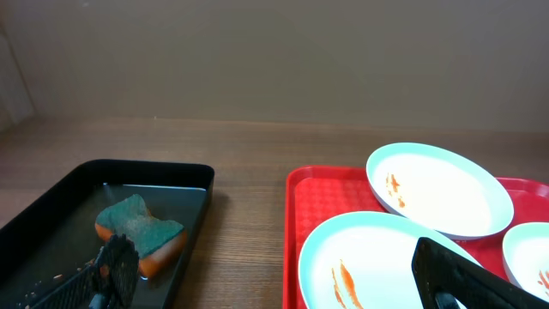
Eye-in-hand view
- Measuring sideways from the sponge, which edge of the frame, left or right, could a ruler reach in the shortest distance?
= left
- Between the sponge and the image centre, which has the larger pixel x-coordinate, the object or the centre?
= the centre
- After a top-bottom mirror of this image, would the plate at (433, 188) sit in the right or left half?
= right
